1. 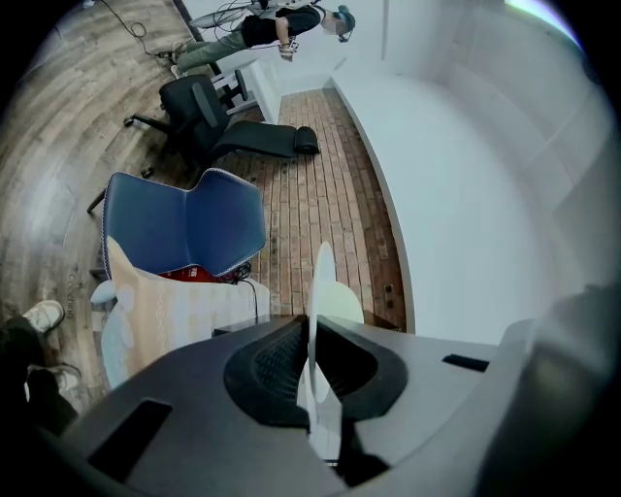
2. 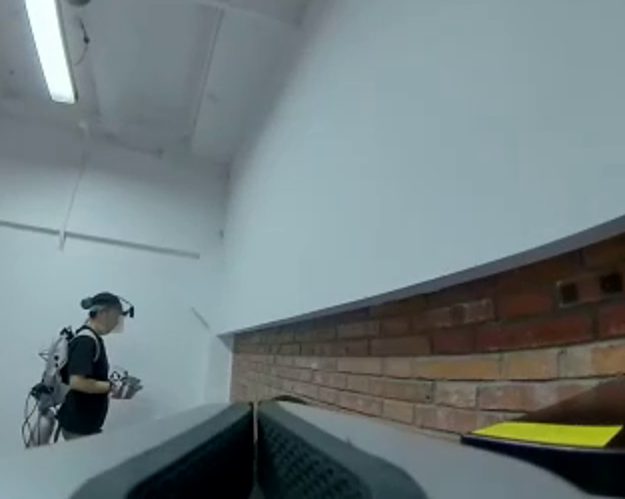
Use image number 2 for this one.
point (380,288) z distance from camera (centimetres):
70.1
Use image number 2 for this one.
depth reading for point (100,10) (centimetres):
133.3
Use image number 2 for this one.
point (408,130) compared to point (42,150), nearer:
point (408,130)
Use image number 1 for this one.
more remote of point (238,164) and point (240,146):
point (238,164)
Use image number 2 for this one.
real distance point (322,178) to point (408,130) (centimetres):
42.0
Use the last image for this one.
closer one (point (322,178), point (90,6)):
point (322,178)
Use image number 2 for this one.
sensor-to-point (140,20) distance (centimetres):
147.9
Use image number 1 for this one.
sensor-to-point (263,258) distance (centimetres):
80.6
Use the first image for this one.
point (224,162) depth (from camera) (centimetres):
108.4
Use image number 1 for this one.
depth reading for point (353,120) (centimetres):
93.0
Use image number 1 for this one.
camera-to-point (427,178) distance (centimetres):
63.9
